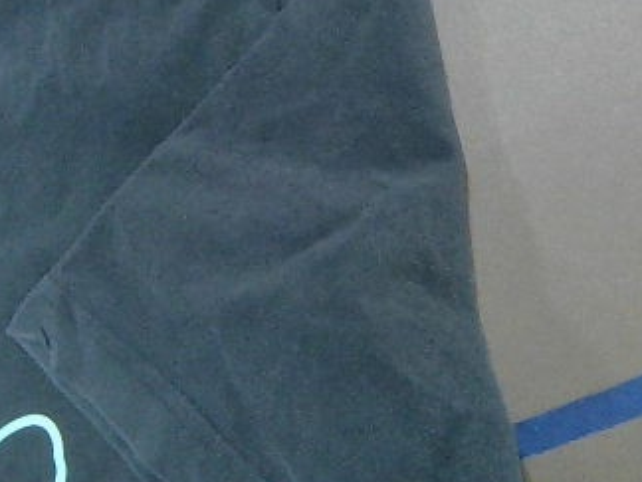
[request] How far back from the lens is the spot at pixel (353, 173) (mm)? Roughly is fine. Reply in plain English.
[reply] The spot at pixel (353, 173) is at a depth of 275 millimeters.
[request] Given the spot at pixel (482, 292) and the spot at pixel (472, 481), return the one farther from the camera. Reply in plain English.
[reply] Comparing the spot at pixel (472, 481) and the spot at pixel (482, 292), the more distant object is the spot at pixel (482, 292).
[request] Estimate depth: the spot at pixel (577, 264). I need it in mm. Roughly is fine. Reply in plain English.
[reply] The distance between the lens and the spot at pixel (577, 264) is 264 millimeters.
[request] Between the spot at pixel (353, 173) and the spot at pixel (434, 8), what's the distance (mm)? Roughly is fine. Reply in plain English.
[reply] A straight line from the spot at pixel (353, 173) to the spot at pixel (434, 8) would be 60 millimeters long.
